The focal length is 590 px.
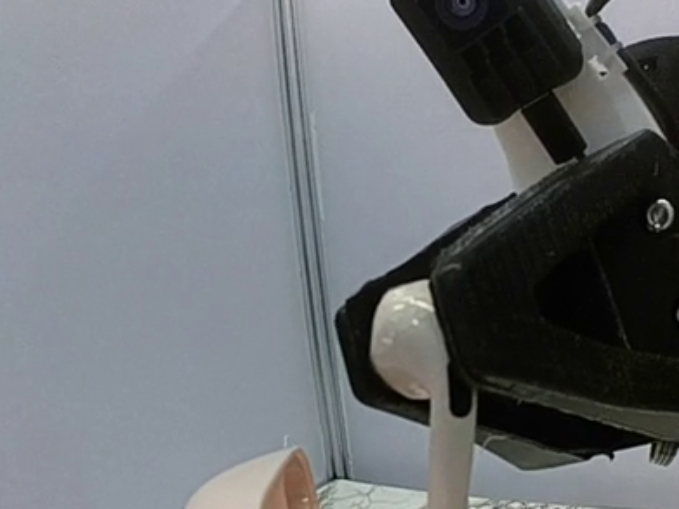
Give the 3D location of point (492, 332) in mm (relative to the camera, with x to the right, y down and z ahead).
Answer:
(20, 10, 74)

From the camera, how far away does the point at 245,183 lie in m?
0.918

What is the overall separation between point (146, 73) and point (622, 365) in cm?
80.9

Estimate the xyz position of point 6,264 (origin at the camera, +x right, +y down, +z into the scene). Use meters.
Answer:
(-0.377, 0.002, 0.593)

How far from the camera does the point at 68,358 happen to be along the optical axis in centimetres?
64.3

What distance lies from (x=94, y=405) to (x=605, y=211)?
0.689 m

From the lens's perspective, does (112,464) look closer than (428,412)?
No

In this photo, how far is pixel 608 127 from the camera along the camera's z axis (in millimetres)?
144

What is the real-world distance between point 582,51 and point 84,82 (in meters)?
0.701

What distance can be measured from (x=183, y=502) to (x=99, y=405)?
0.191 m

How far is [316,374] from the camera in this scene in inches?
39.45

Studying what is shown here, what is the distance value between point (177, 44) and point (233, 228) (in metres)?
0.296

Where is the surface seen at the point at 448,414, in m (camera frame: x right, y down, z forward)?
(0.014, 0.021, 0.074)

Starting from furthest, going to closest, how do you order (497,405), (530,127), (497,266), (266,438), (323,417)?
(323,417) → (266,438) → (530,127) → (497,405) → (497,266)

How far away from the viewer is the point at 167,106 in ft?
2.636

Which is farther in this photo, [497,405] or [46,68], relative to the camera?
[46,68]

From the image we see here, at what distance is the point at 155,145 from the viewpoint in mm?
783

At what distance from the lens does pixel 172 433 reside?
0.748m

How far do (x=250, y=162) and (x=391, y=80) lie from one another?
258mm

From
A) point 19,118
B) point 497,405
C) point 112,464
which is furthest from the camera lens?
point 112,464

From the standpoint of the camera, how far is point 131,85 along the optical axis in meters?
0.755

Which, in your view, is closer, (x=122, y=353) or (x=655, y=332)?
(x=655, y=332)

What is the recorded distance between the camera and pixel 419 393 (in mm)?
79
